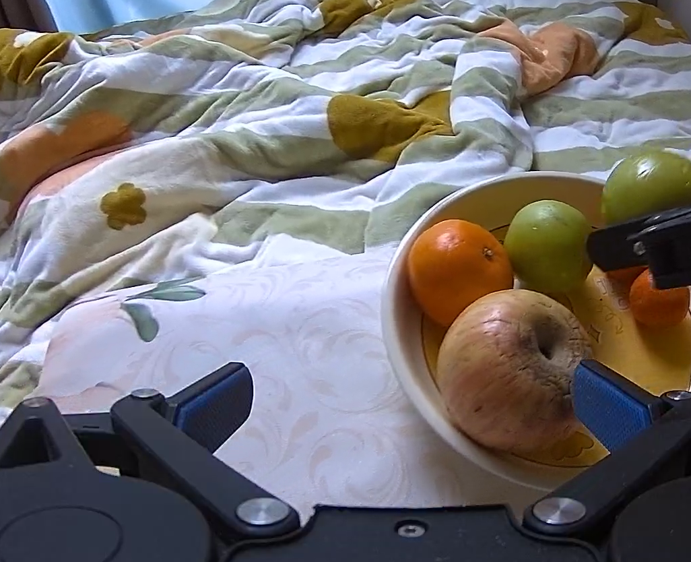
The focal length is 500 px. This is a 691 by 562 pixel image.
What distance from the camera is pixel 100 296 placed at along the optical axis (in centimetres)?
57.4

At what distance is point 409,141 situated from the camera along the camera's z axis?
0.616m

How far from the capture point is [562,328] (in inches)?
7.75

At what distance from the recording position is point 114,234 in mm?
604

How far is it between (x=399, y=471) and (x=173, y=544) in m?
0.188

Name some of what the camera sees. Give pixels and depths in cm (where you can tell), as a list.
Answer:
- wrinkled pale apple (510,367): 18.0 cm
- cream bowl (400,300): 25.0 cm
- rumpled striped blanket (250,105): 71.3 cm
- green apple (545,244): 24.3 cm
- small orange (659,300)

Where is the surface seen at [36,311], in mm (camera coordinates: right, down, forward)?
(-401, 44, 561)

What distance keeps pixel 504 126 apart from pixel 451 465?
471 mm

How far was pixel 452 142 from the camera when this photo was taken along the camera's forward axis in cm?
55.1

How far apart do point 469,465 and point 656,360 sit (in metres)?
0.118

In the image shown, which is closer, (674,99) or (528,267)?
(528,267)

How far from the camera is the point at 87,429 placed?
0.301 feet

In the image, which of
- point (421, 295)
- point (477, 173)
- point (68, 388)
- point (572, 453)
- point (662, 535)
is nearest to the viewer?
point (662, 535)

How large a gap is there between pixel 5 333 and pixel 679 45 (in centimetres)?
123.2

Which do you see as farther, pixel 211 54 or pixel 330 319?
pixel 211 54

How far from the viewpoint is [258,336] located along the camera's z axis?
0.288 metres

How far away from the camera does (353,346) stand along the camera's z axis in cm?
27.5

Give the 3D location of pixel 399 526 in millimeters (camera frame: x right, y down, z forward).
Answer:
(6, 33, 62)
